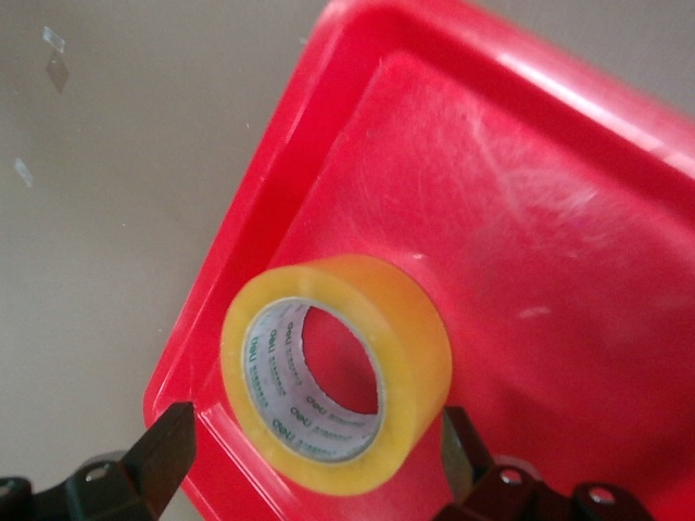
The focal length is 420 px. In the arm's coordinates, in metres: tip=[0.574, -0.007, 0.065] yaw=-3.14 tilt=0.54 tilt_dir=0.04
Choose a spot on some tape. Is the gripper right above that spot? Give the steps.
Tape: pixel (339, 450)
Going straight down, the gripper lands at: (396, 357)
Gap right in the picture: about -0.015 m
Gap up in the picture: about -0.039 m
Picture right, in the arm's axes = (cos(yaw), sin(yaw)) = (cos(-3.14), sin(-3.14)) = (-1.000, -0.002)
Picture up, in the arm's axes = (-sin(yaw), cos(yaw)) = (0.002, -1.000)
Move = gap right * picture right + gap up * picture up = -0.015 * (-1.000, -0.002) + (-0.039) * (0.002, -1.000) = (0.015, 0.039) m
New position = tip + move = (0.574, -0.007) + (0.015, 0.039) = (0.589, 0.032) m
Length of the move = sqrt(0.015^2 + 0.039^2) = 0.042 m
Lined up (within 0.02 m)? 0.042 >= 0.02, so no
